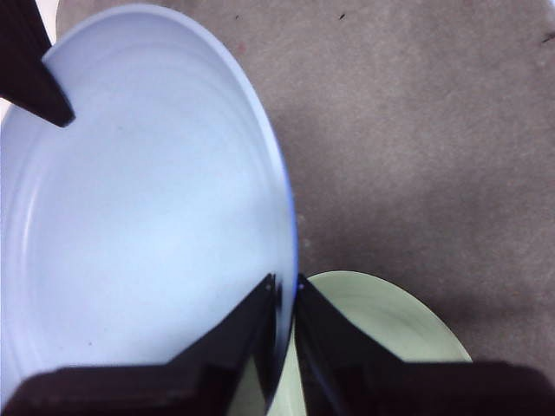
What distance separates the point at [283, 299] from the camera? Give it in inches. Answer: 4.8 inches
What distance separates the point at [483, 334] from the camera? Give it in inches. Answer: 9.7 inches
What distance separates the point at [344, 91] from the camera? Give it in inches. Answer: 12.9 inches
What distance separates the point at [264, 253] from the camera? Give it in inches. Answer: 6.0 inches
